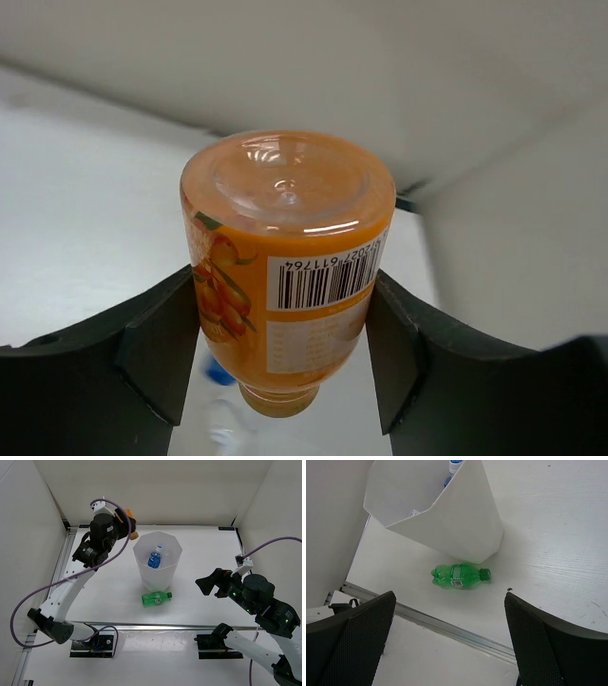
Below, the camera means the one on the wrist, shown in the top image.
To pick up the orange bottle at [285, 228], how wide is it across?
Probably around 5.3 centimetres.
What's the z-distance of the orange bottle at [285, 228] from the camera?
It's roughly 8.4 centimetres from the lens.
